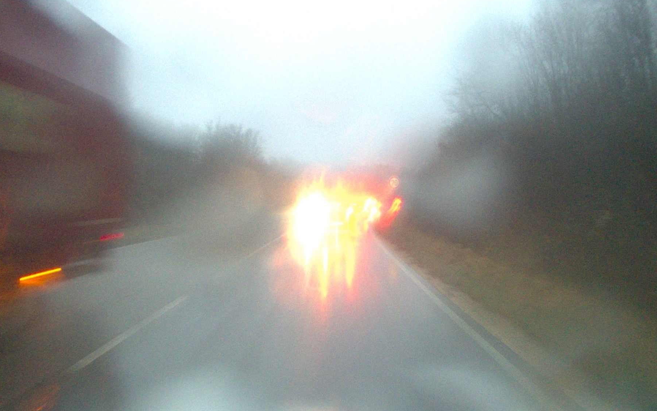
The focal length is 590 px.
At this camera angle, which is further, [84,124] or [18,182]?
[84,124]

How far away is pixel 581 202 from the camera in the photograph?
56.1 feet

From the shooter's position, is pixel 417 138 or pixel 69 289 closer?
pixel 69 289

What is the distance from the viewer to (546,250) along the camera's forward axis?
63.0 ft

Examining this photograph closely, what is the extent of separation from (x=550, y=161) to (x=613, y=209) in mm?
6734

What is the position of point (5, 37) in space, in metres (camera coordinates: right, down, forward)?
(-2.91, -1.44, 5.38)

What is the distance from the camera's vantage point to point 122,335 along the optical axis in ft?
21.5

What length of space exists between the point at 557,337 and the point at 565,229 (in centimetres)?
1317

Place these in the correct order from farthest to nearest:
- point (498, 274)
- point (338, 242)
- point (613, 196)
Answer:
point (338, 242), point (613, 196), point (498, 274)

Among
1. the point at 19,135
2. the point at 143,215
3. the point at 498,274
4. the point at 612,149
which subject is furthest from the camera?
the point at 612,149

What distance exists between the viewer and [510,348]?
664 cm

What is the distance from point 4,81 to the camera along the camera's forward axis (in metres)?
5.35

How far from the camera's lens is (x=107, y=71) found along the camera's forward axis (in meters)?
7.88

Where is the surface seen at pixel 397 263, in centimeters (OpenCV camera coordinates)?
(402, 318, 3410)

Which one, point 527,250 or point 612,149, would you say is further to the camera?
point 527,250

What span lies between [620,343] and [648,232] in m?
10.2

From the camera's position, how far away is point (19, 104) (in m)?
5.60

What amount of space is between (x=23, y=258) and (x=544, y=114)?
1637 centimetres

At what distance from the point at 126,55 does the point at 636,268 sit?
11496 mm

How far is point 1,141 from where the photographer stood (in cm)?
532

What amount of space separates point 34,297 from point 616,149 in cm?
1340

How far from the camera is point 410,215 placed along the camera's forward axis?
111ft

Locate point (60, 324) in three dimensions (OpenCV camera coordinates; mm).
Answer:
(-3009, 1270, 6710)
